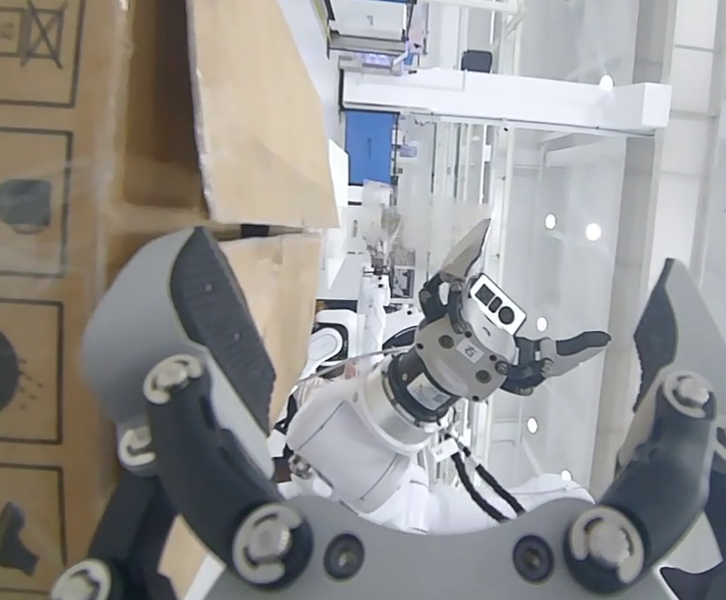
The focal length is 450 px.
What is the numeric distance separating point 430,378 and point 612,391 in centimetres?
888.1

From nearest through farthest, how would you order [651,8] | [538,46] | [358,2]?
[358,2] < [651,8] < [538,46]

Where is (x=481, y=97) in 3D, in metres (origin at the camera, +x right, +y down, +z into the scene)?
(1.961, -3.410, 7.043)

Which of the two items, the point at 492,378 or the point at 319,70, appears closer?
the point at 492,378

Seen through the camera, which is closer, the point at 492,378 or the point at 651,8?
the point at 492,378

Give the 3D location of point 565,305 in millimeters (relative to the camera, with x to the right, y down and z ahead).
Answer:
(3991, 137, 8485)

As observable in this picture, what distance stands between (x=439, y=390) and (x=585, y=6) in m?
9.41

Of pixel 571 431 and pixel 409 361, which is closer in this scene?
pixel 409 361

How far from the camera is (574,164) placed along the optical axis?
8.00 metres

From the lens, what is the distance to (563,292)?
8507 millimetres

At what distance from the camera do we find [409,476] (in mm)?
419

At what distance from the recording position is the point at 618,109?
270.50 inches

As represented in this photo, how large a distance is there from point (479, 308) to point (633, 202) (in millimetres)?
8716

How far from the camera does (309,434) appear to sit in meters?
0.40

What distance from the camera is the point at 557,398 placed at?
28.187ft

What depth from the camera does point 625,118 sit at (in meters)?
6.77

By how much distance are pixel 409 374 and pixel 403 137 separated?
9.06m

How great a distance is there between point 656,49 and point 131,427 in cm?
916.8

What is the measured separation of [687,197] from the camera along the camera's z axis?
267.42 inches

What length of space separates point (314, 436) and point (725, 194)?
8785 millimetres

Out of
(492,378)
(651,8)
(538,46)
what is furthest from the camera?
(538,46)

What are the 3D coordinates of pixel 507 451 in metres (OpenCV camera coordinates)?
(2.950, 3.116, 9.248)

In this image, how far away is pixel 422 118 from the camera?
25.790ft
